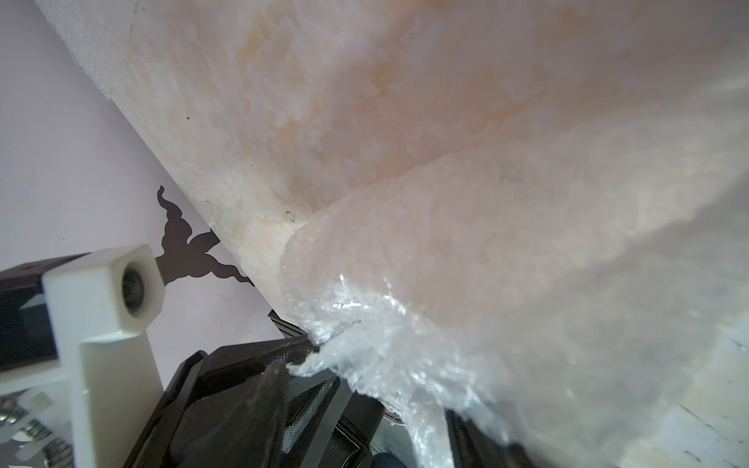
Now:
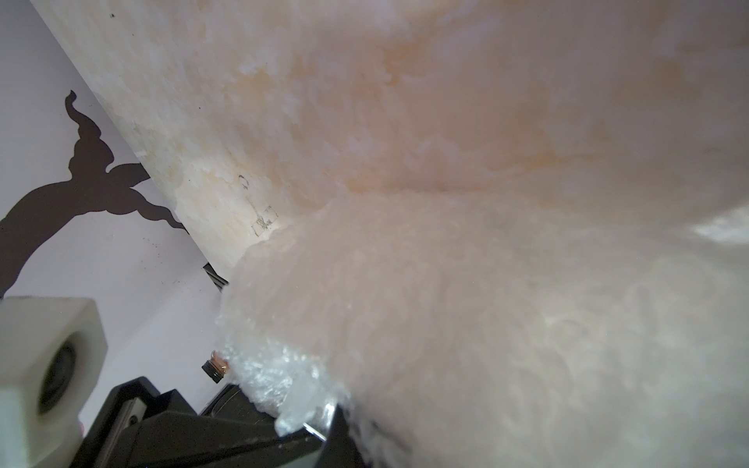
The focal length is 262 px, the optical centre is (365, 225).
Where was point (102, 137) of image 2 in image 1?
[183, 216]
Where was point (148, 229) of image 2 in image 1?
[221, 286]
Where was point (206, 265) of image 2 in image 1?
[270, 312]
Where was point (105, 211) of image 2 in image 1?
[188, 275]
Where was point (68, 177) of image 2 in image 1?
[161, 252]
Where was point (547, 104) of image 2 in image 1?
[495, 67]
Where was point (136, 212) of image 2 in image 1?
[211, 273]
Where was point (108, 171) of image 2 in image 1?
[188, 242]
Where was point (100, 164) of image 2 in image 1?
[183, 238]
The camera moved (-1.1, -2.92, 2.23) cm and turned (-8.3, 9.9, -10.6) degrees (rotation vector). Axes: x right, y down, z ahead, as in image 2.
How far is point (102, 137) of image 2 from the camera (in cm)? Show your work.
Match in image 1: (183, 216)
Lens distortion: small
Corrected for the turn = (183, 216) rotated by (8.3, -9.9, 10.6) degrees = (109, 129)
Disparity in y = 129 - 137 = -8 px, too small to triangulate
Depth ≈ 40.0 cm
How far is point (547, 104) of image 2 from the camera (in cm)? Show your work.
Match in image 1: (495, 67)
Lens distortion: small, but non-square pixels can throw off triangulation
Depth ≈ 7.8 cm
